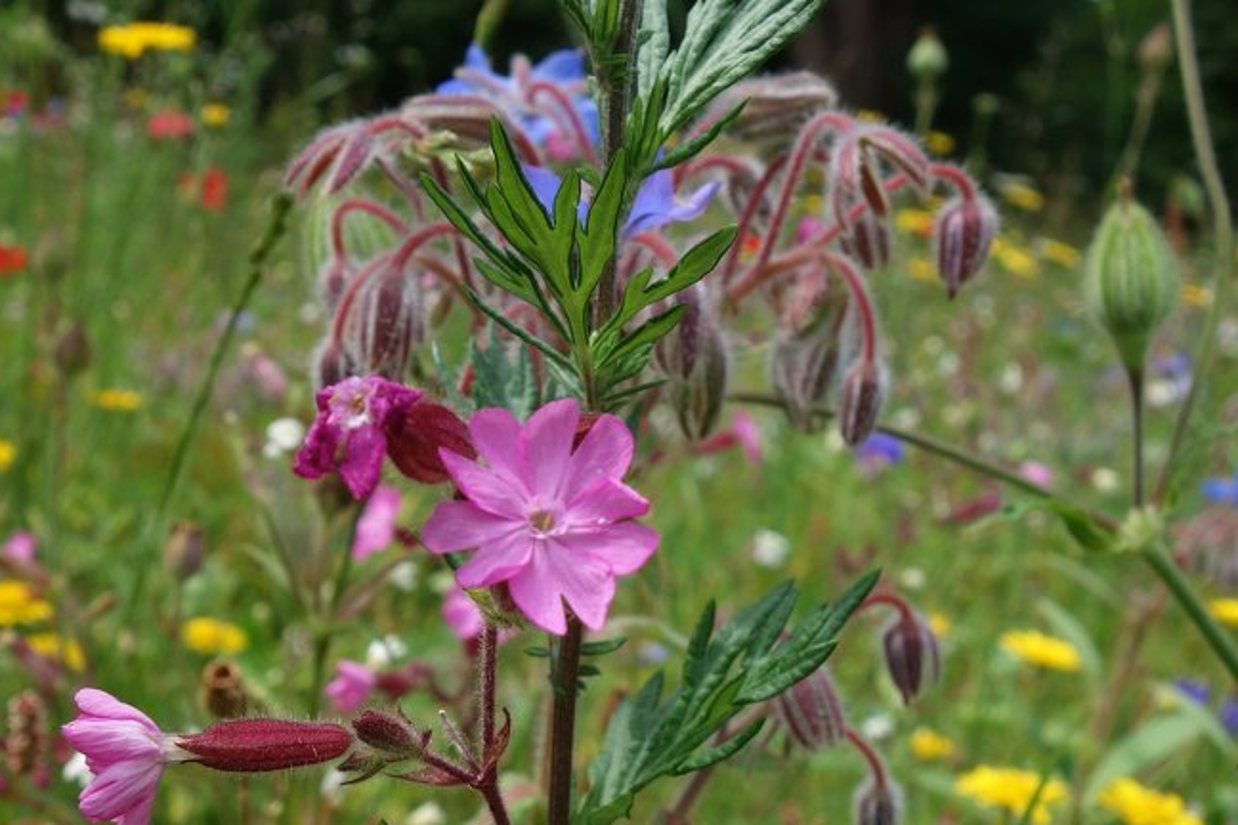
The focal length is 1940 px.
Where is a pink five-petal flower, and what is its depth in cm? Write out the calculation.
Position in the image: (543, 512)
Edge pixels: (482, 409), (606, 619)
Span in the image = sqrt((606 - 482)**2 + (619 - 409)**2) = 244 px
Real span ~ 2.4 cm
Depth = focal length * real span / span in the image = 1940 * 2.4 / 244 = 19.1 cm
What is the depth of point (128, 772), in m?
0.201
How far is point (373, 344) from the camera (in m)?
0.256
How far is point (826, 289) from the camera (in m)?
0.282
